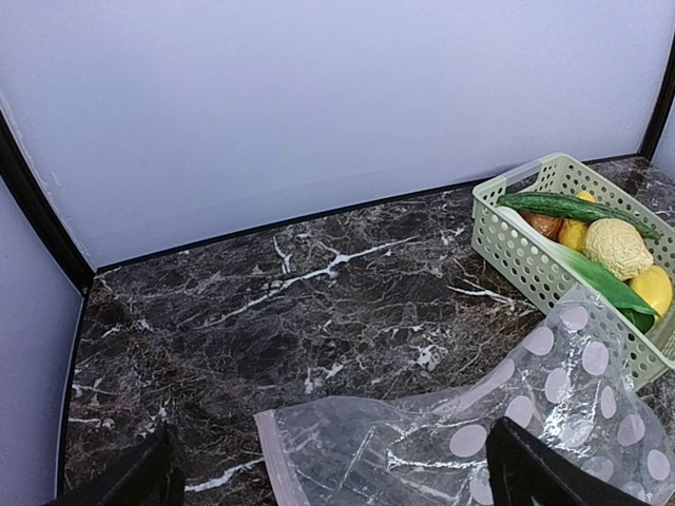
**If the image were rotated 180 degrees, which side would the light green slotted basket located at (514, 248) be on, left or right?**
left

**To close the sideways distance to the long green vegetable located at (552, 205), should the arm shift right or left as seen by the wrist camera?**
right

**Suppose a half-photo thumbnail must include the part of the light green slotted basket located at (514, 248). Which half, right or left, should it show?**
right

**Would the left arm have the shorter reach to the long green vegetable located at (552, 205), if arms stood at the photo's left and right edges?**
no

